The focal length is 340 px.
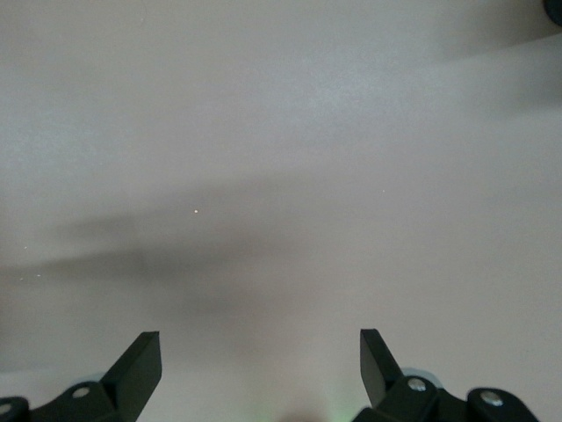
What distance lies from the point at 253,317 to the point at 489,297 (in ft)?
1.373

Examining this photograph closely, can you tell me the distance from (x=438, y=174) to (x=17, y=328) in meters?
0.807

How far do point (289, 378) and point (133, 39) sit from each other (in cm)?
63.9

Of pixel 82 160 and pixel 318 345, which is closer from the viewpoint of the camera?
pixel 82 160

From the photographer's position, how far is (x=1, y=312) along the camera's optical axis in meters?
0.628

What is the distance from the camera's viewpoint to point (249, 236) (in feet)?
1.897

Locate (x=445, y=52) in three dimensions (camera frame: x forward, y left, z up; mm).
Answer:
(500, -241, 238)

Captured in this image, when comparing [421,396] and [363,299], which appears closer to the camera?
[421,396]

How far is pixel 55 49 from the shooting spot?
1.697 ft

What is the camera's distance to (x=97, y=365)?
65.0 cm

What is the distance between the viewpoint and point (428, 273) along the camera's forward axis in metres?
0.584

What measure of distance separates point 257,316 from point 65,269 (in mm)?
355

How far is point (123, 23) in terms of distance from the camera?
505 mm

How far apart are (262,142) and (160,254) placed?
10.39 inches

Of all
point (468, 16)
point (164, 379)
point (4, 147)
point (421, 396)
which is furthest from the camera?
point (164, 379)

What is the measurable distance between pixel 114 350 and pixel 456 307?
2.085 ft

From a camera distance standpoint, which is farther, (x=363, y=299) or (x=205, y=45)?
(x=363, y=299)

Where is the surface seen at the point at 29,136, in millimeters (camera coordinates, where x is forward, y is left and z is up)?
(550, 415, 124)

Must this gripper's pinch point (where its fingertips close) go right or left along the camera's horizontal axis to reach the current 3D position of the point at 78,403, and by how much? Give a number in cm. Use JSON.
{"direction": "left", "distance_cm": 4.9}

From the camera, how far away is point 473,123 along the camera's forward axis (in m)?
0.523

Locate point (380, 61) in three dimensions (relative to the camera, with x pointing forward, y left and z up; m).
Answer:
(0.506, -0.146, 0.226)

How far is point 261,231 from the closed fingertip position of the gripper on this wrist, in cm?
41.3

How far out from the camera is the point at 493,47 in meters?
0.497

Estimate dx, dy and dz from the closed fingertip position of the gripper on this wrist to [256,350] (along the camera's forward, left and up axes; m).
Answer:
(0.467, 0.038, -0.197)

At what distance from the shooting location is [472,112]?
1.702ft

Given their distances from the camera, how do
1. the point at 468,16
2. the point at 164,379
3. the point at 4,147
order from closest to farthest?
1. the point at 468,16
2. the point at 4,147
3. the point at 164,379

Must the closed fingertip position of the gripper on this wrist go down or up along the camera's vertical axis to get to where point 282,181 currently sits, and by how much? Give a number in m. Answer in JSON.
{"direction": "up", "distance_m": 0.110}
